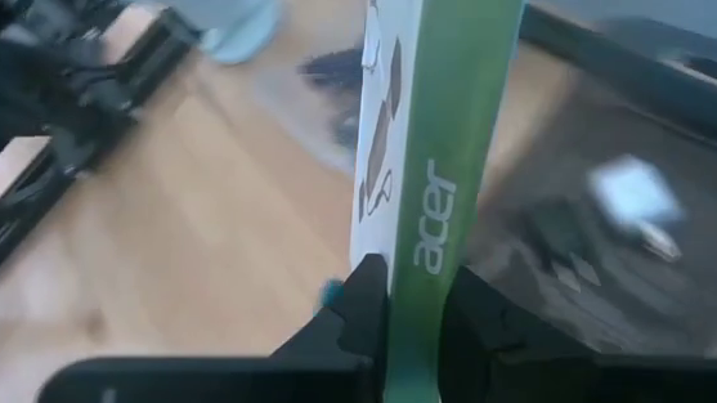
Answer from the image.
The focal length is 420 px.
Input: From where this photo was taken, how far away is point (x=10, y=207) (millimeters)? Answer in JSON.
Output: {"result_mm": 521}
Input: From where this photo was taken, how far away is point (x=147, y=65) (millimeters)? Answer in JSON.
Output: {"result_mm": 528}
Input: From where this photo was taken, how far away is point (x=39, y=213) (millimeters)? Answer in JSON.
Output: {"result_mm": 539}
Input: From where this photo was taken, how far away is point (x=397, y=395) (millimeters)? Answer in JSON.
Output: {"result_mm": 83}
